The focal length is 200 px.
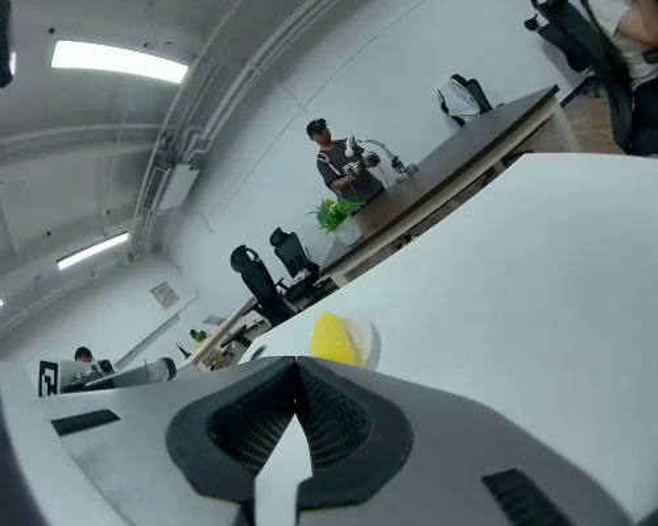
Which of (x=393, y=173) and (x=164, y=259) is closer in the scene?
(x=393, y=173)

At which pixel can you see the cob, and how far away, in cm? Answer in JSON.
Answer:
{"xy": [334, 338], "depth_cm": 24.5}

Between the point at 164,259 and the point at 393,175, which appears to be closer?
the point at 393,175

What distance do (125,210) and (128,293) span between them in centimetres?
176.4

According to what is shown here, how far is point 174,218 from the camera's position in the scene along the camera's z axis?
3472mm

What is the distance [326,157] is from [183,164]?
2.21 meters

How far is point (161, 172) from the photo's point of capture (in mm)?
2069

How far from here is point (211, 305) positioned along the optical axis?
14.070 feet

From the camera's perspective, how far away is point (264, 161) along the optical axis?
8.688 ft

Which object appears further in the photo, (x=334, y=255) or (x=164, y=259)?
(x=164, y=259)

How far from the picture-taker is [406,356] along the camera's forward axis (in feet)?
0.69

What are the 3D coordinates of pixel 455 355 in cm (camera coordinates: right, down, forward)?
(12.2, 8.7, 17.1)

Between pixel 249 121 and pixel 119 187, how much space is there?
2.39 meters

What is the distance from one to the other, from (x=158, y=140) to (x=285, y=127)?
166.1cm

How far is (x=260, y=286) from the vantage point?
132.6cm

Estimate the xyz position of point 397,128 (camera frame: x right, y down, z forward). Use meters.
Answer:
(0.879, -1.612, 2.147)

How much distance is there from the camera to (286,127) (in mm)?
2380

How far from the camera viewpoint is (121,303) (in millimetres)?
2713
